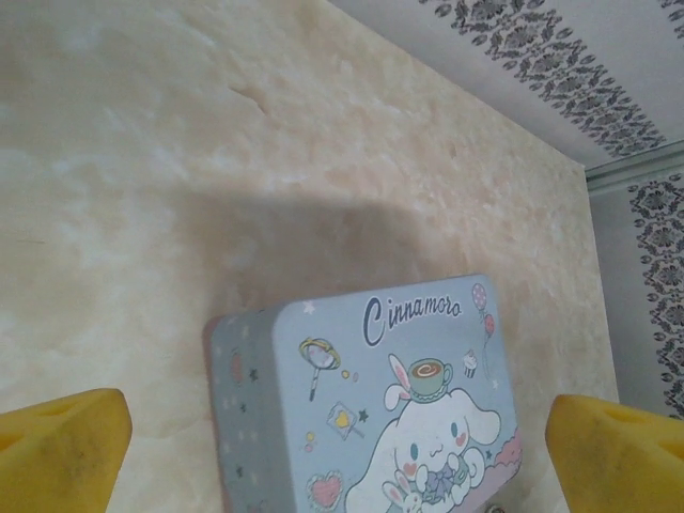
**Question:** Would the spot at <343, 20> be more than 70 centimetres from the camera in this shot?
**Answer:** Nope.

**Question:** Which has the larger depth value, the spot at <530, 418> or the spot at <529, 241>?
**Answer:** The spot at <529, 241>.

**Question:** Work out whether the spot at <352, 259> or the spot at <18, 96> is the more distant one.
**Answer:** The spot at <352, 259>.

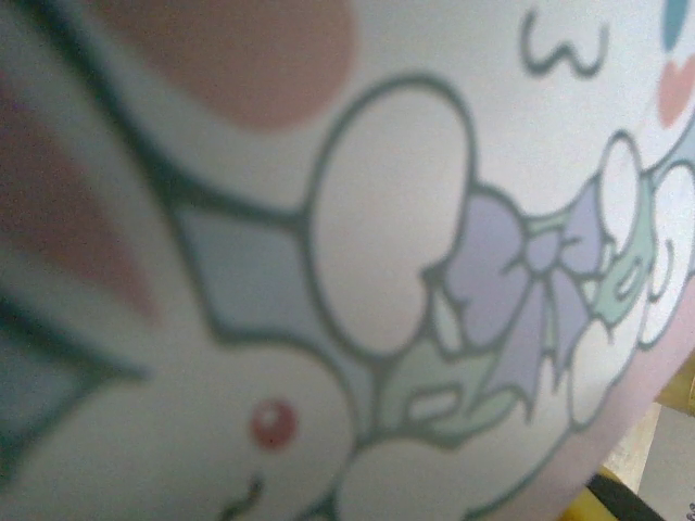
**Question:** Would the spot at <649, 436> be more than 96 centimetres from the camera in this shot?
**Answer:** Nope.

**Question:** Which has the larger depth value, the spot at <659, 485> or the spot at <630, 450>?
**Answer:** The spot at <659, 485>.

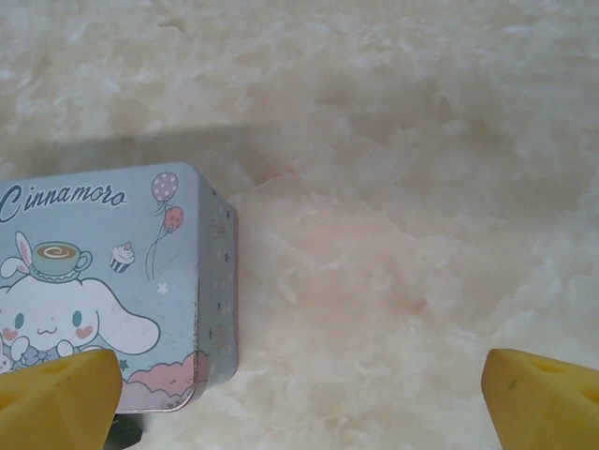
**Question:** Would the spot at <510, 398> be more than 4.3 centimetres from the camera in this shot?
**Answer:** Yep.

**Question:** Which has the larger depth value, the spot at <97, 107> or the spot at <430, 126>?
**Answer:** The spot at <97, 107>.

